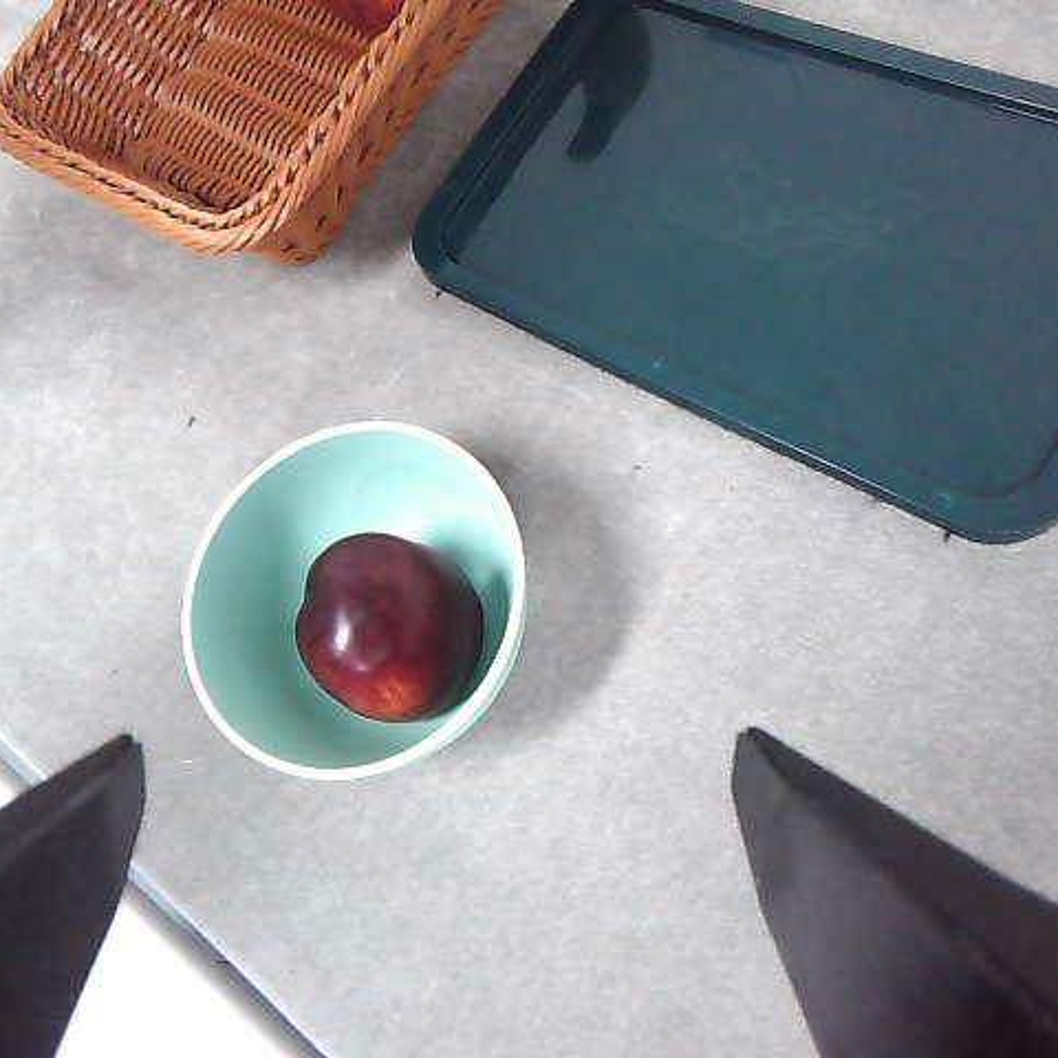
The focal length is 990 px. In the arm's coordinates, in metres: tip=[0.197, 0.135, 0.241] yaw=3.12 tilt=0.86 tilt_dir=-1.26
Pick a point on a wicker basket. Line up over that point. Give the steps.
Wicker basket: at (232, 122)
Going straight down, the gripper lands at: (686, 898)
Gap right in the picture ≈ -0.177 m
Gap up in the picture ≈ 0.351 m
Picture right, in the arm's axes = (cos(yaw), sin(yaw)) = (cos(3.12), sin(3.12)) = (-1.000, 0.022)
Picture up, in the arm's axes = (-sin(yaw), cos(yaw)) = (-0.022, -1.000)
Move = gap right * picture right + gap up * picture up = -0.177 * (-1.000, 0.022) + 0.351 * (-0.022, -1.000) = (0.169, -0.355) m
Goal = tip + move = (0.197, 0.135) + (0.169, -0.355) = (0.366, -0.220) m
Length of the move = sqrt(0.169^2 + (-0.355)^2) = 0.393 m
Lined up before moving (within 0.02 m)? 0.393 >= 0.02, so no
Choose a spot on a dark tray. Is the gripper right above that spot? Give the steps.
Dark tray: at (845, 243)
Going straight down, the gripper lands at: (686, 898)
Gap right in the picture ≈ 0.079 m
Gap up in the picture ≈ 0.222 m
Picture right, in the arm's axes = (cos(yaw), sin(yaw)) = (cos(3.12), sin(3.12)) = (-1.000, 0.022)
Picture up, in the arm's axes = (-sin(yaw), cos(yaw)) = (-0.022, -1.000)
Move = gap right * picture right + gap up * picture up = 0.079 * (-1.000, 0.022) + 0.222 * (-0.022, -1.000) = (-0.084, -0.220) m
Goal = tip + move = (0.197, 0.135) + (-0.084, -0.220) = (0.113, -0.085) m
Length of the move = sqrt((-0.084)^2 + (-0.220)^2) = 0.235 m
Lined up (within 0.02 m)? 0.235 >= 0.02, so no
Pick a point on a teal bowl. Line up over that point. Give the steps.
Teal bowl: at (349, 479)
Going straight down, the gripper lands at: (686, 898)
Gap right in the picture ≈ -0.102 m
Gap up in the picture ≈ 0.143 m
Picture right, in the arm's axes = (cos(yaw), sin(yaw)) = (cos(3.12), sin(3.12)) = (-1.000, 0.022)
Picture up, in the arm's axes = (-sin(yaw), cos(yaw)) = (-0.022, -1.000)
Move = gap right * picture right + gap up * picture up = -0.102 * (-1.000, 0.022) + 0.143 * (-0.022, -1.000) = (0.099, -0.145) m
Goal = tip + move = (0.197, 0.135) + (0.099, -0.145) = (0.296, -0.010) m
Length of the move = sqrt(0.099^2 + (-0.145)^2) = 0.176 m
Lined up before moving (within 0.02 m)? 0.176 >= 0.02, so no
